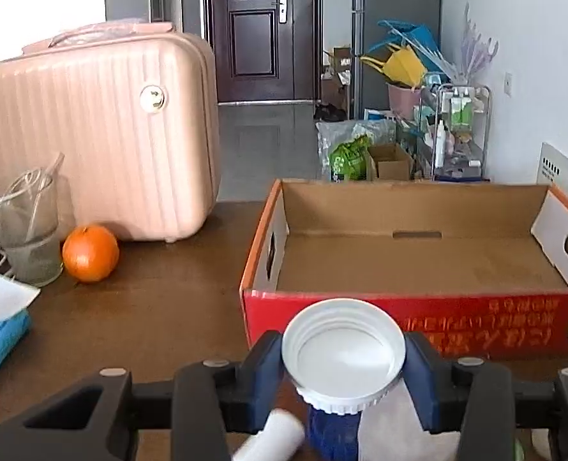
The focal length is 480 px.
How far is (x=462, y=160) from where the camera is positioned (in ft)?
6.510

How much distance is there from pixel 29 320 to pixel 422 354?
1.346ft

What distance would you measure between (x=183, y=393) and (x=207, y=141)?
0.454m

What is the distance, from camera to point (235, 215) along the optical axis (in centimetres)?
60.8

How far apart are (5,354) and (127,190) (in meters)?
0.223

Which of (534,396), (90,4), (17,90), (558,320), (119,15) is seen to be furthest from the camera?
(119,15)

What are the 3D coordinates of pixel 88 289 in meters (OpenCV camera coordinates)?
(-0.208, 0.061, 0.473)

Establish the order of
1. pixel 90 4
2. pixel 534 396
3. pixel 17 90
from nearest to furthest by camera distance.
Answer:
pixel 534 396 → pixel 17 90 → pixel 90 4

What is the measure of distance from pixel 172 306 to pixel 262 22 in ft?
14.516

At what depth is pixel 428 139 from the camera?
211.5 cm

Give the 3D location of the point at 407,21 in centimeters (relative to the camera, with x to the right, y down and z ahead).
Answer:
(73.8, -130.4, 269.4)

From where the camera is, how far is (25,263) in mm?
467

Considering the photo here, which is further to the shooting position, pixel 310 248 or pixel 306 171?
pixel 306 171

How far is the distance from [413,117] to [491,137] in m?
0.591

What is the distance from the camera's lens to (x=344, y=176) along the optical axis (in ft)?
8.408

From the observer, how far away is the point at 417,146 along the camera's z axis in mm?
2316

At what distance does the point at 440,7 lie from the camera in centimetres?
263.9

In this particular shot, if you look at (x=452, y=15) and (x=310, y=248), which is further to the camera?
(x=452, y=15)

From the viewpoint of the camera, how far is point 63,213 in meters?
0.521

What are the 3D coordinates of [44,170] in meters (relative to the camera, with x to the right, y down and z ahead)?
(-0.269, -0.065, 0.485)

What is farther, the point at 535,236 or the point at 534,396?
the point at 535,236

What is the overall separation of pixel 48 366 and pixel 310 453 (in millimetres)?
236

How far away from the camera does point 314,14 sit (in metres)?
4.273
